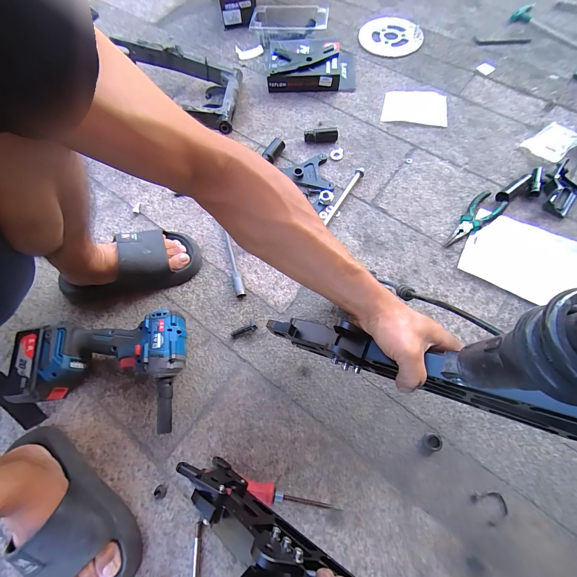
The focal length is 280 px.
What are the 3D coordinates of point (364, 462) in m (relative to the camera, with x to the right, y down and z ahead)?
(0.115, 0.261, 0.416)

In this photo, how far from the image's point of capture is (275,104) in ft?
2.264

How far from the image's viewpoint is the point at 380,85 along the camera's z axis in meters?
0.698

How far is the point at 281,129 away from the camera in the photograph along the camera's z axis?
2.151 feet

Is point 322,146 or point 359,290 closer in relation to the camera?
point 359,290

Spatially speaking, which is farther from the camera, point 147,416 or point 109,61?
point 147,416

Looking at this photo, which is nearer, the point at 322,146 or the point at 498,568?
the point at 498,568

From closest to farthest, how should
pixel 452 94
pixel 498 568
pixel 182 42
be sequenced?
pixel 498 568 < pixel 452 94 < pixel 182 42

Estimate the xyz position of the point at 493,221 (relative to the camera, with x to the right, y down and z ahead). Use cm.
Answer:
(40.3, -13.1, 54.4)

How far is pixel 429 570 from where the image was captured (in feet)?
1.202

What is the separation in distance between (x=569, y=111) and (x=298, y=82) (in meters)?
0.632

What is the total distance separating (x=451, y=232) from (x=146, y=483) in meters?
0.679

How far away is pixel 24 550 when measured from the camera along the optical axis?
0.333 metres

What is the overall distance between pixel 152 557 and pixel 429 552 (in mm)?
379

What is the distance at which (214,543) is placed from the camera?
0.388 metres

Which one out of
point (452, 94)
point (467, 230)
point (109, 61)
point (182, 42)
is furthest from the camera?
point (182, 42)

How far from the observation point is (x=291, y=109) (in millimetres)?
684

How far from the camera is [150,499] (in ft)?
1.343

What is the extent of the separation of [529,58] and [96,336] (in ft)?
3.825

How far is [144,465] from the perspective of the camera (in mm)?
426

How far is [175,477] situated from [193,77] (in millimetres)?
864

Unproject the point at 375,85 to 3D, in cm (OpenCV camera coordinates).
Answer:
(21.9, -51.2, 69.7)

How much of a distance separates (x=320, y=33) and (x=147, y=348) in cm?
84.8
